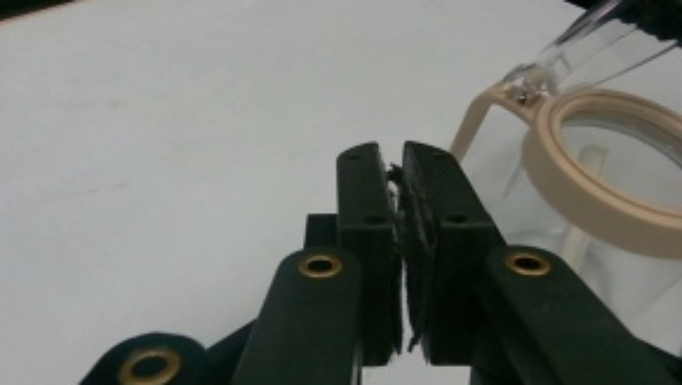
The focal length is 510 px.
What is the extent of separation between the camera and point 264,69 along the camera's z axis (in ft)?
1.182

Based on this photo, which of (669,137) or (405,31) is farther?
(405,31)

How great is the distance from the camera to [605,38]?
0.182 m

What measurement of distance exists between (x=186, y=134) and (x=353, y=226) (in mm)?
238

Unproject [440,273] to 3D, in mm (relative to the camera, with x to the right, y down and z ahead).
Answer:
(16, 13, 82)

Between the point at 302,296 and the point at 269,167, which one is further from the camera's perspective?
the point at 269,167

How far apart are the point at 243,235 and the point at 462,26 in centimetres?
30.6

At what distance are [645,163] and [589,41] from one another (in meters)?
0.063

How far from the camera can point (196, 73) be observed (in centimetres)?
34.6

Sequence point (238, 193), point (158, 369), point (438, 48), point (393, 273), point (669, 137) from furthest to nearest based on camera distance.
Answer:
point (438, 48) → point (238, 193) → point (669, 137) → point (393, 273) → point (158, 369)

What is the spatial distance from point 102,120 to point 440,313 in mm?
272

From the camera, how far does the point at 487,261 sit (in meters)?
0.075

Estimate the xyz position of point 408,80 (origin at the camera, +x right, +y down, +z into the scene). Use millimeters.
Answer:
(50, -82, 375)

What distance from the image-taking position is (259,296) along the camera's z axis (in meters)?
0.230

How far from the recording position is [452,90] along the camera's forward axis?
375mm

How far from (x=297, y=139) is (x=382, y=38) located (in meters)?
0.153

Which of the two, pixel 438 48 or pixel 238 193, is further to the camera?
pixel 438 48

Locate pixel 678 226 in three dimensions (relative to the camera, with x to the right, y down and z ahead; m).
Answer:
(0.112, 0.011, 0.165)

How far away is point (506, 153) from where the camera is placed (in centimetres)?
33.0

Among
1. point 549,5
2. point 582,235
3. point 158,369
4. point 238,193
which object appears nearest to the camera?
point 158,369

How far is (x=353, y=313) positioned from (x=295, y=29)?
0.375 meters

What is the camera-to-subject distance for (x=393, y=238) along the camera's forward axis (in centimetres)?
8.5

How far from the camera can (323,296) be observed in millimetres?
69
